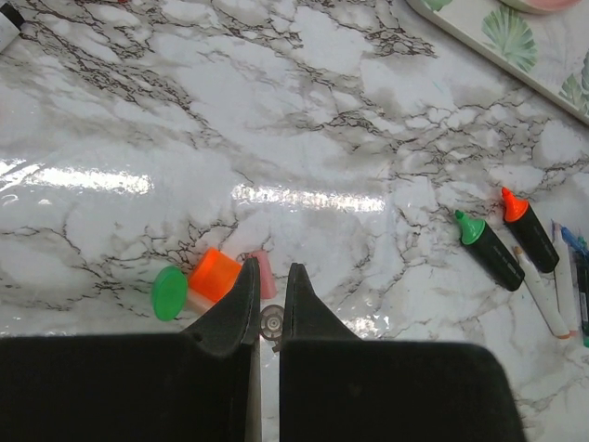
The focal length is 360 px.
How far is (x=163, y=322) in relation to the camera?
0.702ft

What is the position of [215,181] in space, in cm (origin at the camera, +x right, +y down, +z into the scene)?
(-4.9, -2.4, 22.7)

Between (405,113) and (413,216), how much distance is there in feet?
0.267

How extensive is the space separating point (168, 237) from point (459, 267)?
0.768ft

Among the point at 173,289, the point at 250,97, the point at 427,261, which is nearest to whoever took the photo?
the point at 173,289

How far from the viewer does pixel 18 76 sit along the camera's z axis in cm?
18.8

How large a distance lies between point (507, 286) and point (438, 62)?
7.93 inches

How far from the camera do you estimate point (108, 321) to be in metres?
0.202

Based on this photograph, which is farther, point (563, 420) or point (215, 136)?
point (563, 420)

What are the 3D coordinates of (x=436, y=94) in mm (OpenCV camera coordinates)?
(116, -104, 298)

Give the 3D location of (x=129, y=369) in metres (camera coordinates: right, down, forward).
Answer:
(-0.015, 0.013, 0.032)

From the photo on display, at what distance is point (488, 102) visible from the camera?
322 millimetres

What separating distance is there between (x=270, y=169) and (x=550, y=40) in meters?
0.313

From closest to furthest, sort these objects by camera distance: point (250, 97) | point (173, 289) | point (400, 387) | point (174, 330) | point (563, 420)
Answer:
1. point (400, 387)
2. point (173, 289)
3. point (174, 330)
4. point (250, 97)
5. point (563, 420)

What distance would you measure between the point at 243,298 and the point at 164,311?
10.0 cm

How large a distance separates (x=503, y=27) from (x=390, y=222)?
0.211 metres

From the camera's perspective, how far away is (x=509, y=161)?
33.2 cm

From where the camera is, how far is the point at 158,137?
0.214 meters

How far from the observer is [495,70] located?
1.071 feet

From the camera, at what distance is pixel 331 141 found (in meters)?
0.259

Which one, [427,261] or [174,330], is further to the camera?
[427,261]

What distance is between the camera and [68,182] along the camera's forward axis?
0.196 m

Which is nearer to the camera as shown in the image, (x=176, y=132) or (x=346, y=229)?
(x=176, y=132)
